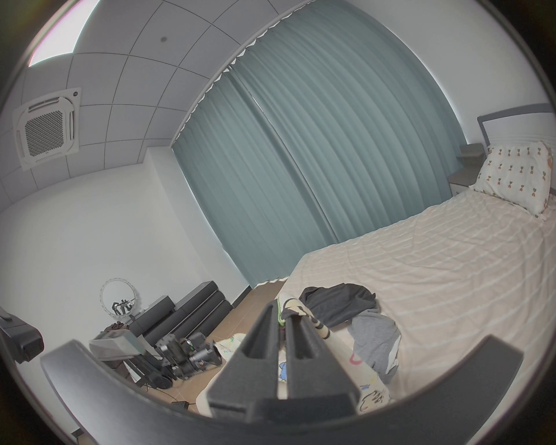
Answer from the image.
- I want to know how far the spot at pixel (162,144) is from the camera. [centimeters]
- From the lens, the spot at pixel (162,144) is about 200.3 cm away.
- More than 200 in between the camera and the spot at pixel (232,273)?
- nope
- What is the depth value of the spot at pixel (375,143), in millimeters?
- The z-distance from the camera to the spot at pixel (375,143) is 1106 mm.
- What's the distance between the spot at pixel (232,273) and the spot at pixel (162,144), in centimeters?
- Going straight from the spot at pixel (232,273) to the spot at pixel (162,144) covers 253.4 cm.
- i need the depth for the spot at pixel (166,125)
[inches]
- Along the camera's viewing axis, the spot at pixel (166,125) is 66.9 in out.
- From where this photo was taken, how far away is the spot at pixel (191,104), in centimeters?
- Along the camera's viewing axis, the spot at pixel (191,104) is 164.5 cm out.
